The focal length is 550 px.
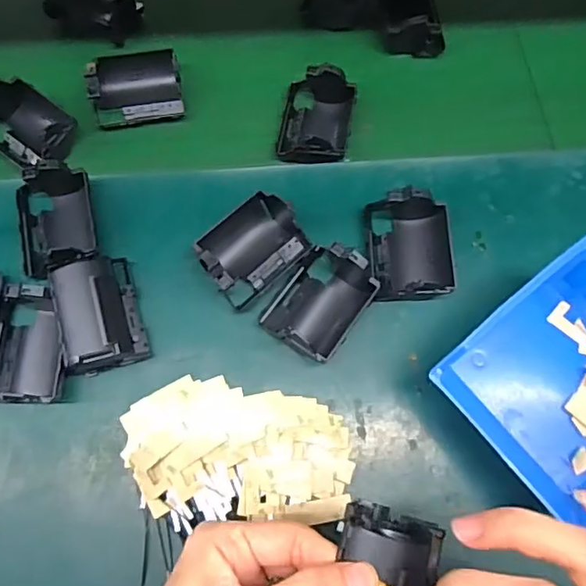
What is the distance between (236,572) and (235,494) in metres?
0.088

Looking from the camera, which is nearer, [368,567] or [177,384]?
[368,567]

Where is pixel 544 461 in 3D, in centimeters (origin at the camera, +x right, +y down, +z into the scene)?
(15.9, 10.6, 36.9)

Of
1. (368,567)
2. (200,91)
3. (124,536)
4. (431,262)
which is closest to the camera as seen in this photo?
(368,567)

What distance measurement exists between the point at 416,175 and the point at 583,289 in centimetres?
13.7

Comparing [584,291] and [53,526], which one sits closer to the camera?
[53,526]

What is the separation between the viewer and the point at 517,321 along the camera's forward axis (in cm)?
38.8

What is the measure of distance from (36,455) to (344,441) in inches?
7.64

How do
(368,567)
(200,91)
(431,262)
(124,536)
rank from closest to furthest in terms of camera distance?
(368,567) → (124,536) → (431,262) → (200,91)

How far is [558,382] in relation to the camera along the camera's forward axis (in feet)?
1.247

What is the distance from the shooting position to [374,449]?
0.361 meters

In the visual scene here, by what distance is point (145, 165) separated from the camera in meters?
0.399

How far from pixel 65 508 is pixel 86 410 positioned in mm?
58

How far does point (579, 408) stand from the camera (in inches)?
14.70

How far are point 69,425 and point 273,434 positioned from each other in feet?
0.426

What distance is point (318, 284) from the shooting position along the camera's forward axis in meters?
0.380

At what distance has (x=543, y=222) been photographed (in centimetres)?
41.7

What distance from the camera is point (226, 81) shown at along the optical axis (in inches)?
17.30

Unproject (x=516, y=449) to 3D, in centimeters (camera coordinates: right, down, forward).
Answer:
(14.1, 9.8, 36.7)

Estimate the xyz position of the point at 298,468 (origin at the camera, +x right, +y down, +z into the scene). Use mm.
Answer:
(3, 107, 346)

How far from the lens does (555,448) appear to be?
0.370 m

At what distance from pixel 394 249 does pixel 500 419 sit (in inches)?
5.09
